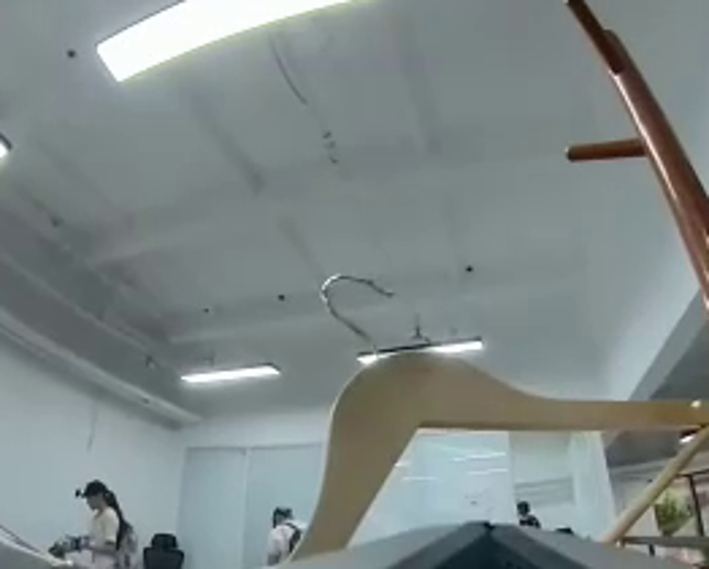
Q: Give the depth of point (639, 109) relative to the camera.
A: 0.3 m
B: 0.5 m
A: A
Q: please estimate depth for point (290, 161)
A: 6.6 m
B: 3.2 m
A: B
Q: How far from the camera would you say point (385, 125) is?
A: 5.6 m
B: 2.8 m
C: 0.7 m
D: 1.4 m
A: B
